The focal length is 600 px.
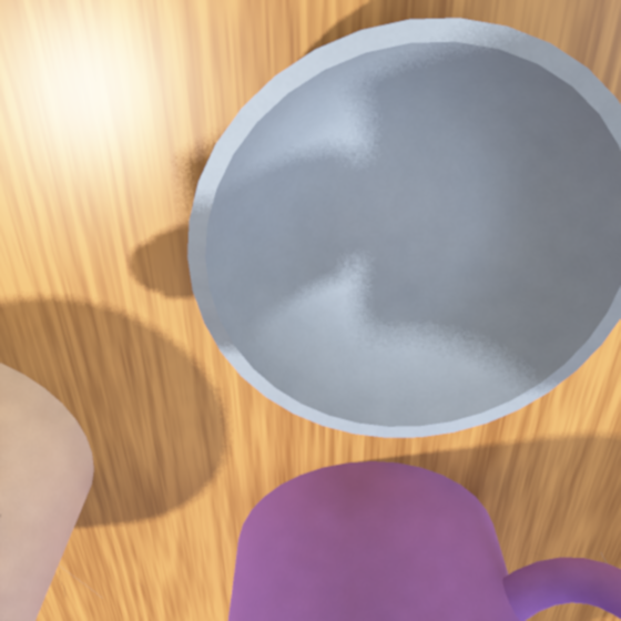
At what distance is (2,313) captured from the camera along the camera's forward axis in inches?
5.31

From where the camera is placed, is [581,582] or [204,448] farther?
[204,448]

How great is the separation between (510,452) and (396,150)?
0.089m

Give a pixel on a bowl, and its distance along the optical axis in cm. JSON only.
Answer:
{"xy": [414, 228], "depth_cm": 11.9}

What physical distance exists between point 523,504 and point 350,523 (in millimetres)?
56

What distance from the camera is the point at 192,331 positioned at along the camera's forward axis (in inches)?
5.40

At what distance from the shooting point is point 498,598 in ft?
0.450

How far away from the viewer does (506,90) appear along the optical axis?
9.7 centimetres

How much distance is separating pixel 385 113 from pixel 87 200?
0.201 ft

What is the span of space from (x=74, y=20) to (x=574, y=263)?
0.100m

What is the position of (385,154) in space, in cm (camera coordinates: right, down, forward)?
(1.4, -2.9, 11.1)

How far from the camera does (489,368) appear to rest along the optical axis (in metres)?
0.123

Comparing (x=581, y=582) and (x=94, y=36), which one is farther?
(x=581, y=582)

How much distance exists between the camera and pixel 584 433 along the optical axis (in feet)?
0.501

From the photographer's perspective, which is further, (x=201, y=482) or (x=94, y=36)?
(x=201, y=482)

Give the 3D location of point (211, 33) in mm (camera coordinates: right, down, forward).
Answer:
(-17, -48, 104)

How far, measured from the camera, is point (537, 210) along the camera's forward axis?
0.114 meters

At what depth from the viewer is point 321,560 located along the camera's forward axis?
13.6cm
